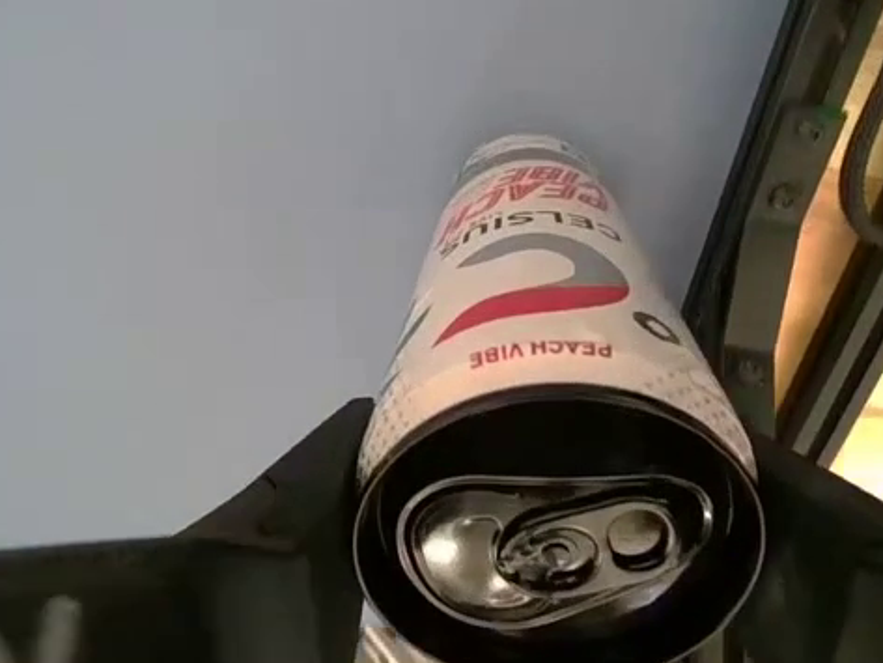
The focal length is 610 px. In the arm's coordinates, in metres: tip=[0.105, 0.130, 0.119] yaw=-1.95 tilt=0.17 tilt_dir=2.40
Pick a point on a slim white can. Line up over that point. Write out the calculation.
Slim white can: at (531, 355)
Going straight down, the gripper lands at: (550, 442)
Offset right in the image ≈ -0.005 m
Offset up in the image ≈ 0.031 m
Image right, in the arm's axes = (cos(yaw), sin(yaw)) = (cos(-1.95), sin(-1.95)) = (-0.370, -0.929)
Image up, in the arm's axes = (-sin(yaw), cos(yaw)) = (0.929, -0.370)
Move = offset right · image right + offset up · image up = -0.005 · (-0.370, -0.929) + 0.031 · (0.929, -0.370) = (0.031, -0.007) m
Goal = tip + move = (0.105, 0.130) + (0.031, -0.007) = (0.136, 0.123) m
Distance to move = √(0.031² + (-0.007)²) = 0.032 m
Lined up before moving (within 0.02 m)? 0.032 ≥ 0.02, so no
